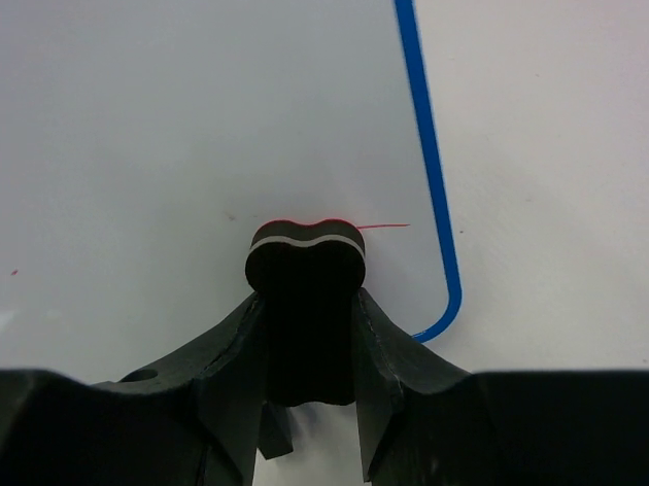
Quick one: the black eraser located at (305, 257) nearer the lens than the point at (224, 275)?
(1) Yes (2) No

(1)

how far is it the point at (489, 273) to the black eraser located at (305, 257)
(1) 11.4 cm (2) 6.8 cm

(1)

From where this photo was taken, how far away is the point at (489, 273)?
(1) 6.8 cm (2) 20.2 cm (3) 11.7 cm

(2)

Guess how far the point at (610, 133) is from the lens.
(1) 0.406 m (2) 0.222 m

(2)

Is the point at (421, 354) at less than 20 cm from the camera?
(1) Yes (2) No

(1)

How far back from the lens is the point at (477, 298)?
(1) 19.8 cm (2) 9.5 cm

(1)

